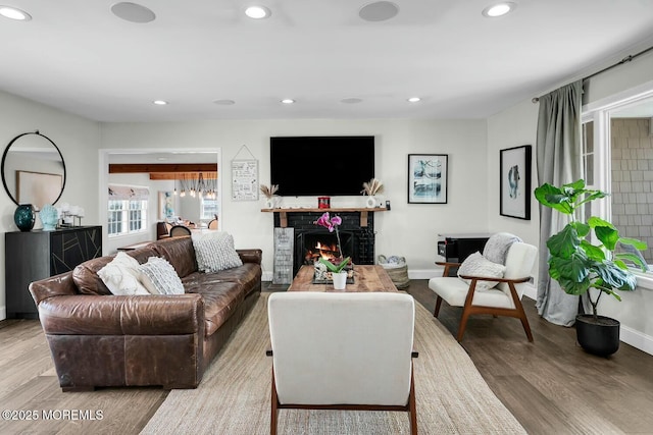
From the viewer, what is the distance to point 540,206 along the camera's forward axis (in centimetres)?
419

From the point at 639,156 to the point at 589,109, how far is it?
0.62 m

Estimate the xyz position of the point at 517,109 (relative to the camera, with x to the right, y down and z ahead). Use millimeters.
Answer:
(2495, -1410, 4977)

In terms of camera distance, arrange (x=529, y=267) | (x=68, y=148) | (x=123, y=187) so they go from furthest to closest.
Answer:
1. (x=123, y=187)
2. (x=68, y=148)
3. (x=529, y=267)

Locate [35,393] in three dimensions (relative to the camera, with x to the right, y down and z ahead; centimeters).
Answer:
(-190, 115, 248)

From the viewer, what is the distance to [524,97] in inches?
182

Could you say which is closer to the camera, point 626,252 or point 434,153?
point 626,252

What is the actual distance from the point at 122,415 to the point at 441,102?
14.7 feet

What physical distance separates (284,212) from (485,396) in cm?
388

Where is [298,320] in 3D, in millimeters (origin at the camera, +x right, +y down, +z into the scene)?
(-123, 451, 1671)

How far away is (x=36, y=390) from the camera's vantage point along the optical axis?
2.53 metres

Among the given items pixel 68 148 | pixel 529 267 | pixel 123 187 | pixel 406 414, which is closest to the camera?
pixel 406 414

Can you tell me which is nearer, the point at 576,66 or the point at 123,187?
the point at 576,66

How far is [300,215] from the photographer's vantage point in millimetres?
5816

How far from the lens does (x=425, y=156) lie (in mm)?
5805

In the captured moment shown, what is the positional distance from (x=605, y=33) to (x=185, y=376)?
12.5 feet

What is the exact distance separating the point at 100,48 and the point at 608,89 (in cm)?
432

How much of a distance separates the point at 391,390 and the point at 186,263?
3032 millimetres

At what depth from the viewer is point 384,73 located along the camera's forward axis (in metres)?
3.66

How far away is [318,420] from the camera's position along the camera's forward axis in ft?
7.09

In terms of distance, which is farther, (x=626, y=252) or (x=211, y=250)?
(x=211, y=250)

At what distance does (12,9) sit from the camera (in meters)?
2.37

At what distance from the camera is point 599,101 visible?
3480mm
